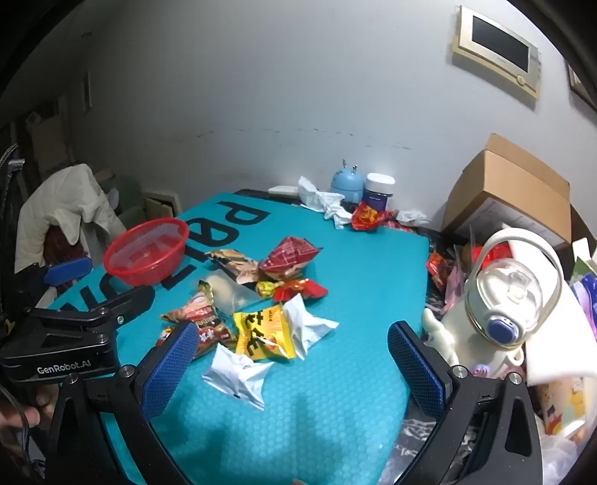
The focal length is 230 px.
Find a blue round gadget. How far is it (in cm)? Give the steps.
Location: (347, 182)
Opposite edges: (333, 175), (363, 190)
Apparent span = √((363 − 333)² + (190 − 175)²) = 34 px
True span ≈ 7.7 cm
Distance = focal length × true span ÷ apparent span = 230 × 7.7 ÷ 34 = 52.1 cm
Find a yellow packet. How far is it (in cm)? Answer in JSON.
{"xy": [264, 330], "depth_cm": 24.3}
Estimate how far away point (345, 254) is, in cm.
40.6
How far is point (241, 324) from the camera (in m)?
0.267
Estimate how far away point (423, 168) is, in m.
0.455
